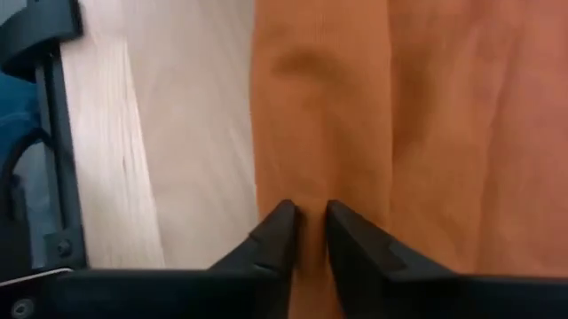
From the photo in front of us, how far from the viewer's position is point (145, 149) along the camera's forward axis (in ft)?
0.485

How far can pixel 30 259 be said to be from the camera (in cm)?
13.1

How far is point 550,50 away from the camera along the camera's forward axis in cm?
11.2

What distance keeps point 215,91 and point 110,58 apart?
6.8 cm

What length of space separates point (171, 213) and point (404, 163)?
0.109m

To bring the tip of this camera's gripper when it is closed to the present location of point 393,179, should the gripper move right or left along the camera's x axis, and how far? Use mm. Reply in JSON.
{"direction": "right", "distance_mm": 33}

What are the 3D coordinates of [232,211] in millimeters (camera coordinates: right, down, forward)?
(-24, 23, 134)

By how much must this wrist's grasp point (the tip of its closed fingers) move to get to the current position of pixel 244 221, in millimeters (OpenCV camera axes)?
(-29, 9, 23)

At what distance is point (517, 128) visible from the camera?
0.112m

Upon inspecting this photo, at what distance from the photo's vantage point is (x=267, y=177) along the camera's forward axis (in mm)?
116

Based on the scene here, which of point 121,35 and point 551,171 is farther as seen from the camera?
point 121,35

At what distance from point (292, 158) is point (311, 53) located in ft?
0.143

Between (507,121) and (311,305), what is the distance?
103 mm

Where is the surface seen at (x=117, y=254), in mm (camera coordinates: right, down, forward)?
(-84, 47, 145)

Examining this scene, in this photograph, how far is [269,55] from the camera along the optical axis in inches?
4.86

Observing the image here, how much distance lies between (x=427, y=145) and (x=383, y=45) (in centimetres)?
4.5

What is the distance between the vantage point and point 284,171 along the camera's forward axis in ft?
0.371

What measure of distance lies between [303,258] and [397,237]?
1.52 inches

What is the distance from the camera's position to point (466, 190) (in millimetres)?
112

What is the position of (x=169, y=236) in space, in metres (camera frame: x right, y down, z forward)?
(-0.056, 0.036, 0.140)

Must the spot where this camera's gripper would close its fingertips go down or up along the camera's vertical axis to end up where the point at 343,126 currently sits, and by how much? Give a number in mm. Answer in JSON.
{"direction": "up", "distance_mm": 32}

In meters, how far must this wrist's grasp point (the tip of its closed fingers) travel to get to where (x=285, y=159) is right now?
0.022

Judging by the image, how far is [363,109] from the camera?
0.114 m

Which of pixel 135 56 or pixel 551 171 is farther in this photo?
pixel 135 56

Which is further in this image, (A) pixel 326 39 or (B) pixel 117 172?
(B) pixel 117 172
